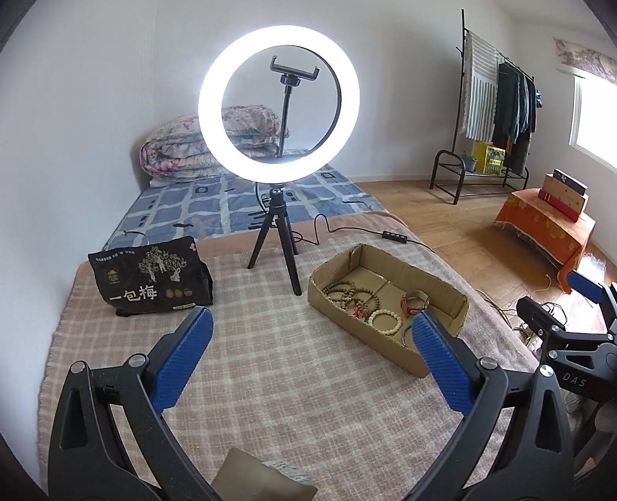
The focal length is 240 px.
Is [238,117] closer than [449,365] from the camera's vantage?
No

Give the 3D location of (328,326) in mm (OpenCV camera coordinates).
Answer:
(35, 134, 412)

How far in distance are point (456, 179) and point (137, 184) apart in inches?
105.73

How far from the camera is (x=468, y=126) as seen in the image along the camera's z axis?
144.8cm

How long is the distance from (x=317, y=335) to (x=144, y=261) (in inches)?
13.05

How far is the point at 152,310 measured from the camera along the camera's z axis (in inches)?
15.83

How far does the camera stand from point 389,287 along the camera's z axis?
485mm

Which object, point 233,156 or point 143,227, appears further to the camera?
point 143,227

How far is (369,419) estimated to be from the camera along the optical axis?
10.70 inches

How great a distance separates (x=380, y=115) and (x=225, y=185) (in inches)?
54.81

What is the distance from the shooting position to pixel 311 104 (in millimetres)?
1490

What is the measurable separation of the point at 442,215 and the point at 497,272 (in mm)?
631

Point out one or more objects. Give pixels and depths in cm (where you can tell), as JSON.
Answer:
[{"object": "black printed bag", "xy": [152, 276], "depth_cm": 38.2}, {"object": "pink checked blanket", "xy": [269, 379], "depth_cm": 32.6}, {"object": "lit ring light", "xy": [277, 104]}, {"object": "small black tripod", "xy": [287, 247], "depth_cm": 46.2}, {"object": "folded quilt", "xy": [180, 149], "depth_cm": 96.6}]

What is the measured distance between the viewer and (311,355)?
362 millimetres

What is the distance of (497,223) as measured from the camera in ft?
4.52

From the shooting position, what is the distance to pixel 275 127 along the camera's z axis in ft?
3.45

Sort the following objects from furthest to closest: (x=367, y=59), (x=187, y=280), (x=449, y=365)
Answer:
(x=367, y=59), (x=187, y=280), (x=449, y=365)

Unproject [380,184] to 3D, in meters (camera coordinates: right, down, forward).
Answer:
(0.612, -0.553, 1.940)
